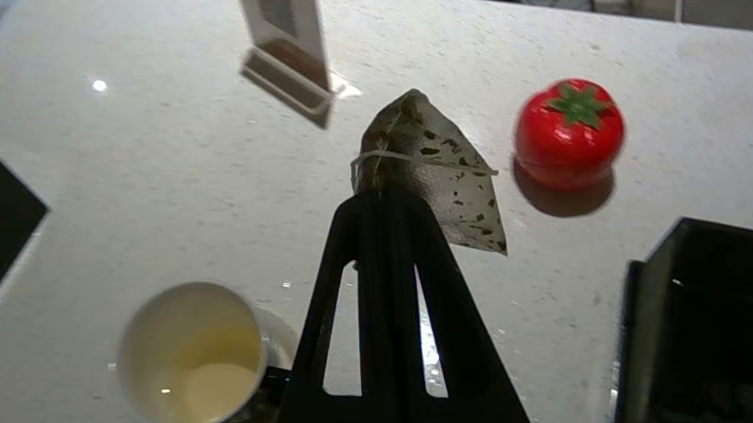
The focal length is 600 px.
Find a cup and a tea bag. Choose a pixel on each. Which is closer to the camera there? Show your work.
Cup: pixel (191, 368), depth ≈ 36.8 cm
Tea bag: pixel (430, 171), depth ≈ 14.2 cm
Compare the depths: 14.2 < 36.8
Answer: tea bag
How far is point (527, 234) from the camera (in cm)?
43.1
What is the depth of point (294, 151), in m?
0.487
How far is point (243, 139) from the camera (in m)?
0.498
